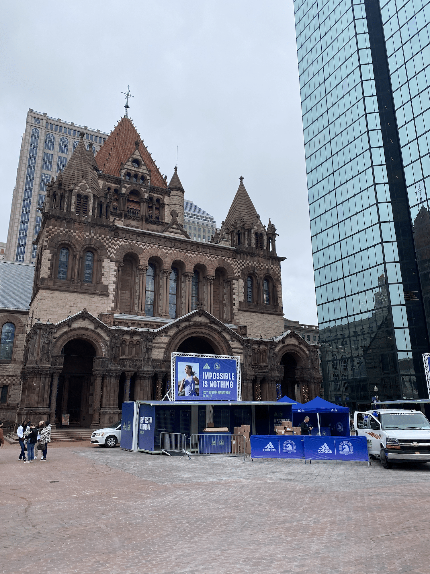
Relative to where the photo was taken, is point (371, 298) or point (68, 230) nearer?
point (68, 230)

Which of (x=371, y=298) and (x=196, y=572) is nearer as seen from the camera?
(x=196, y=572)

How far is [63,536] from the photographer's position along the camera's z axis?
294 inches

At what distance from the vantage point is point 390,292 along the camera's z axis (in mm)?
46156

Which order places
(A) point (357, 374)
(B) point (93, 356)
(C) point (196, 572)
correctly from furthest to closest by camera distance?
(A) point (357, 374), (B) point (93, 356), (C) point (196, 572)

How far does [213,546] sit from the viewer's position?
6855 millimetres

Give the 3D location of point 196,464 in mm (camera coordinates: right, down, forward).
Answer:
(-769, 7246, 17719)

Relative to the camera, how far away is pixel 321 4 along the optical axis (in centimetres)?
6197

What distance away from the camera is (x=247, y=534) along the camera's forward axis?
7.48 m

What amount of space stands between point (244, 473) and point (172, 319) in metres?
23.0

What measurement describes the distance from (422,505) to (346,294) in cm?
4351

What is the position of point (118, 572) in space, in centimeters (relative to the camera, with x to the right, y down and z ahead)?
(-130, 382, 580)

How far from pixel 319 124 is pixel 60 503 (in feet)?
197

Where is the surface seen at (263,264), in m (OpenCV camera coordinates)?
(4.85, -2.29, 43.47)

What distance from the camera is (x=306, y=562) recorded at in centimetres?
618

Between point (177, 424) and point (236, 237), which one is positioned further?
point (236, 237)

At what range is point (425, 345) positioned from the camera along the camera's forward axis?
44.2m

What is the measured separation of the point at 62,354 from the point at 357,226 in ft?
120

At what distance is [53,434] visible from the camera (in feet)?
92.8

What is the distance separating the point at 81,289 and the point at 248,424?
1706 cm

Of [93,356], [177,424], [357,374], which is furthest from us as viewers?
[357,374]

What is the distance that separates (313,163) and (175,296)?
32.7 metres

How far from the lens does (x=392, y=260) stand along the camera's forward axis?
47.1 metres
